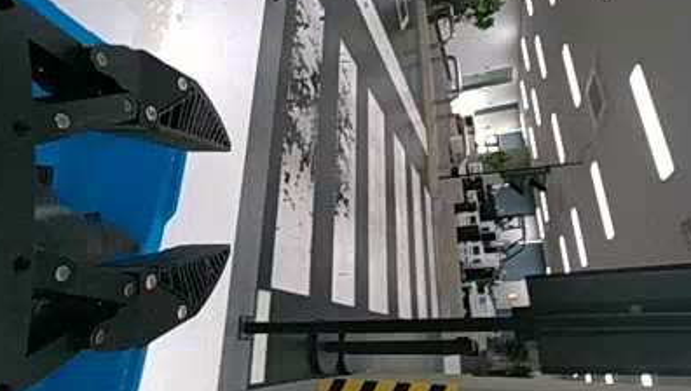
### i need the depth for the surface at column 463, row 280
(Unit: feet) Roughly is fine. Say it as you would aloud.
Thirty-one feet.

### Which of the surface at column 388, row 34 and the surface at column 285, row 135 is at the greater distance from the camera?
The surface at column 388, row 34.

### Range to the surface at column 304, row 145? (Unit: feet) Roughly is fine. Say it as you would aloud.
Eight feet.

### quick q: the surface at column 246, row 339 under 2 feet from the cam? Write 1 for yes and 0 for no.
0

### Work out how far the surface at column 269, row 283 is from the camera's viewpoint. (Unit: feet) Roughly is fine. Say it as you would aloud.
Six feet.

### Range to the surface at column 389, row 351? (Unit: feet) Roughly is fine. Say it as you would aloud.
Seven feet.

